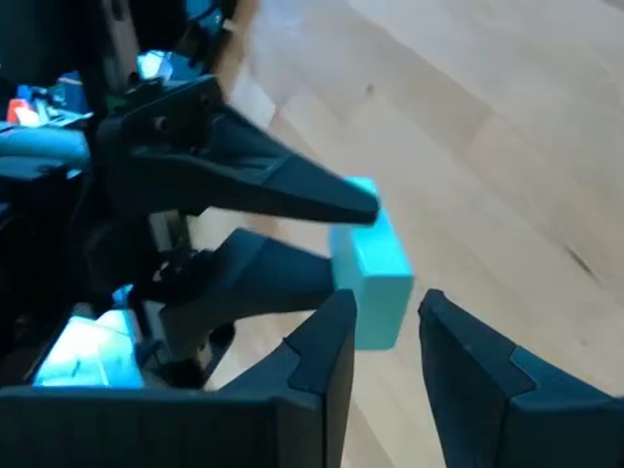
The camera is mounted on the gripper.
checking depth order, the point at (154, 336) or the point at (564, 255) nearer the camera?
When the point at (154, 336) and the point at (564, 255) are compared by distance to the camera, the closer is the point at (154, 336).
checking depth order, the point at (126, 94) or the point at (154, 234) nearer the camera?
When the point at (126, 94) and the point at (154, 234) are compared by distance to the camera, the closer is the point at (126, 94).
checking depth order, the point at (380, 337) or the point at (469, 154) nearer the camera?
When the point at (380, 337) and the point at (469, 154) are compared by distance to the camera, the closer is the point at (380, 337).
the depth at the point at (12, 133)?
Seen from the camera, the point at (12, 133) lies at a depth of 18.4 cm.
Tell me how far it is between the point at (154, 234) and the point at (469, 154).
Measured point to point, the point at (154, 234) and the point at (469, 154) are 25.8 cm apart.
